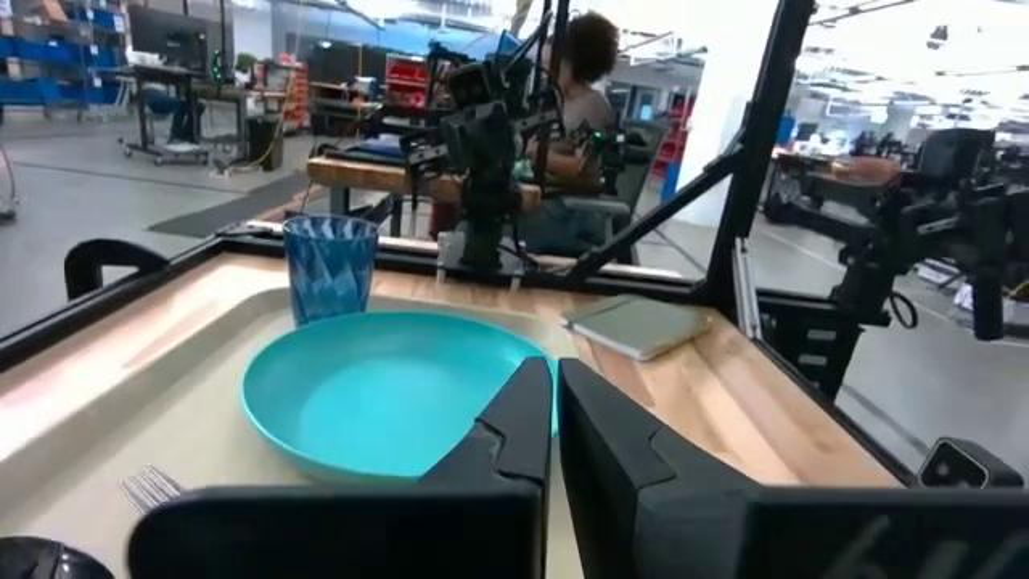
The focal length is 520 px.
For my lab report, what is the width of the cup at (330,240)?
I'd say 7.5 centimetres.
